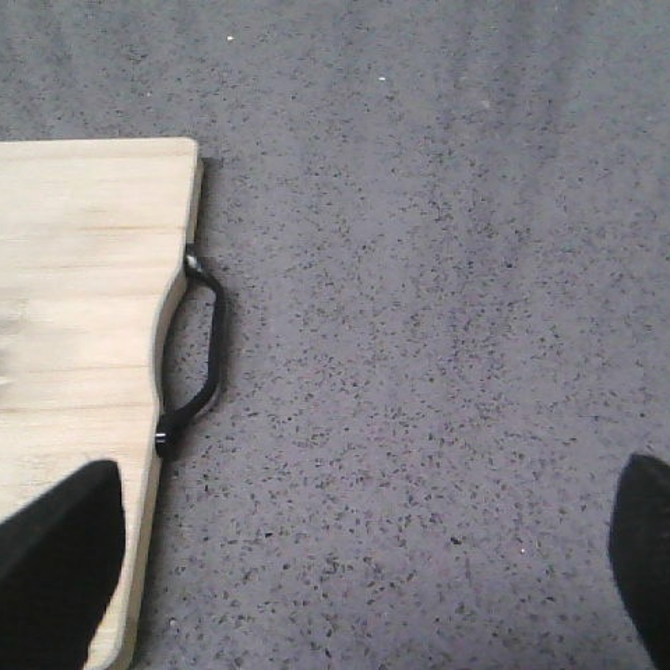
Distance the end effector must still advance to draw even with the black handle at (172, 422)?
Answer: 151 mm.
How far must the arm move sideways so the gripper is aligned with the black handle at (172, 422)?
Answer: Left by 84 mm.
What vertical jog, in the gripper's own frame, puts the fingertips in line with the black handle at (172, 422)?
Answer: Down by 67 mm.
